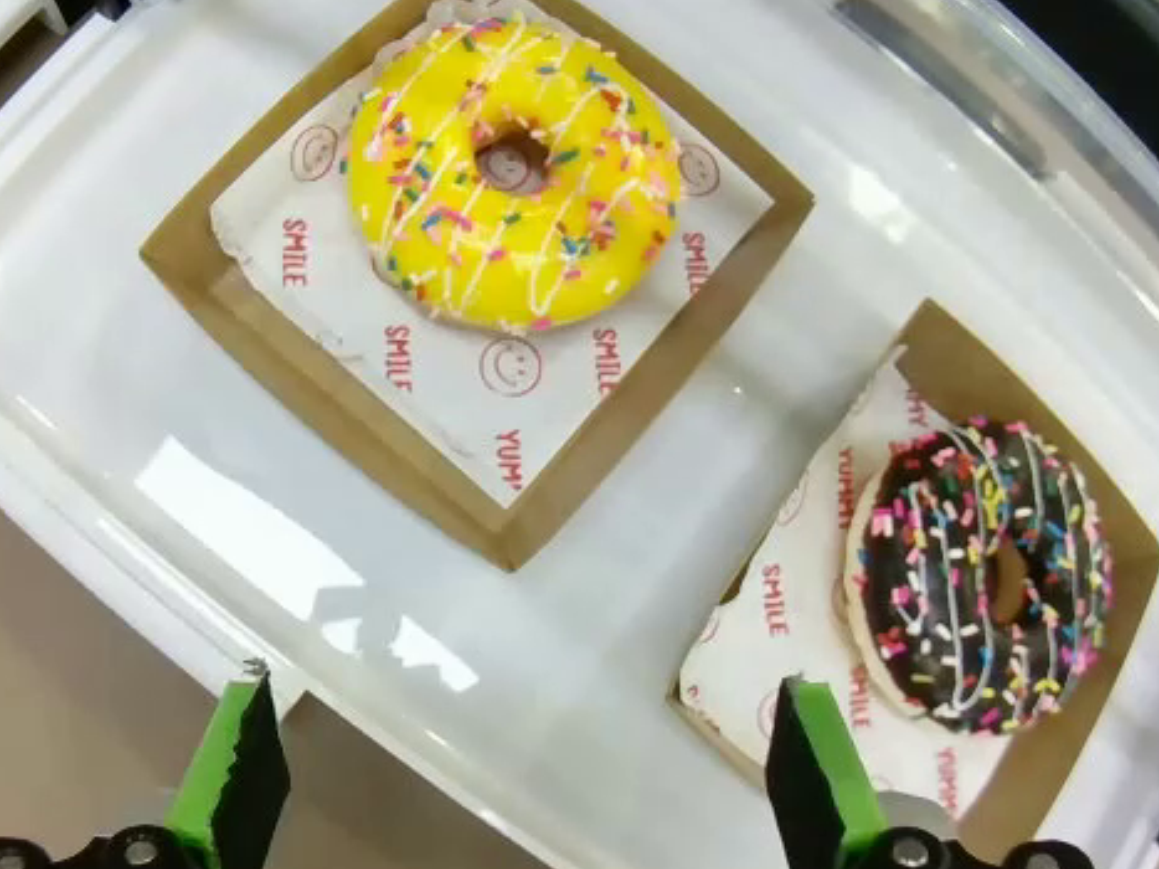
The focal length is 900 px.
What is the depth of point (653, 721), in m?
0.240
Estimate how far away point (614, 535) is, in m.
0.247
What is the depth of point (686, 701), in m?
0.220
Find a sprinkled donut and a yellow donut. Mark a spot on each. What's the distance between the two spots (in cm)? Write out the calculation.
Sprinkled donut: at (974, 490), depth ≈ 22.4 cm
Yellow donut: at (485, 256), depth ≈ 22.5 cm
Offset across the image ≈ 14.8 cm
Depth offset = 22.5 - 22.4 = 0.1 cm
Straight-line distance = √(offset across the image² + depth offset²) = √(14.8² + 0.1²) = 14.8 cm
